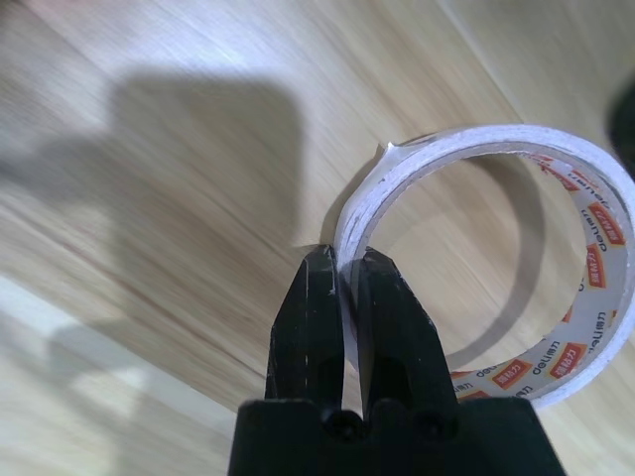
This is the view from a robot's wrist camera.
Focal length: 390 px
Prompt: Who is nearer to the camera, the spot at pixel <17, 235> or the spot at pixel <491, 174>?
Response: The spot at pixel <17, 235>.

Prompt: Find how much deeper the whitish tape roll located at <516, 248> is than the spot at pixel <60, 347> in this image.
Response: About 0.033m.

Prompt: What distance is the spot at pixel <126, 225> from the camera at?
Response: About 0.108m.

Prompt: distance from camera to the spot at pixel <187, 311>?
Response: About 0.118m.

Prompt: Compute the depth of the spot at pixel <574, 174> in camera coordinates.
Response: About 0.117m.

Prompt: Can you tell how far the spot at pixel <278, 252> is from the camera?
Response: About 0.121m.

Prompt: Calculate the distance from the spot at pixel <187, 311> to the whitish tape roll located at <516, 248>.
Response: About 0.116m.

